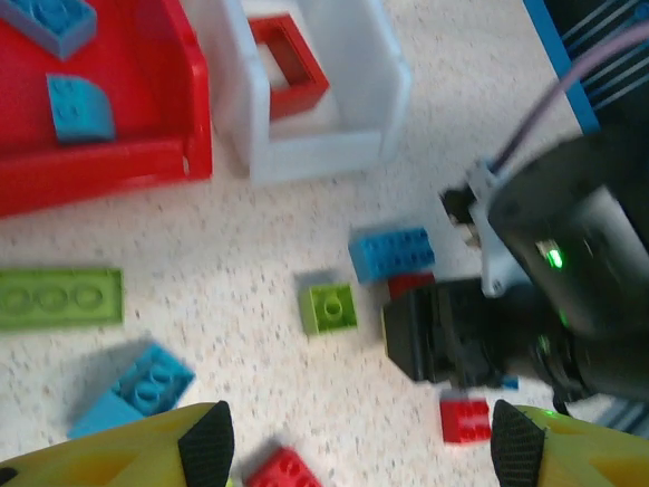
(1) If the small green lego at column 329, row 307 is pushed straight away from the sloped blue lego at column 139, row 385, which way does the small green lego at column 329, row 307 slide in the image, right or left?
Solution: right
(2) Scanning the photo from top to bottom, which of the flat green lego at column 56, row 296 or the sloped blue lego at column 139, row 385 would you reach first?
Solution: the flat green lego
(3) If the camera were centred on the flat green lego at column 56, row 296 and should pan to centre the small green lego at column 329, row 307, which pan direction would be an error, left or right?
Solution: left
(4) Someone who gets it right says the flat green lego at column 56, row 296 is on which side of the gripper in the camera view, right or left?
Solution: left
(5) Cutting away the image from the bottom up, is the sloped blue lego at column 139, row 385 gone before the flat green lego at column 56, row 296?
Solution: yes
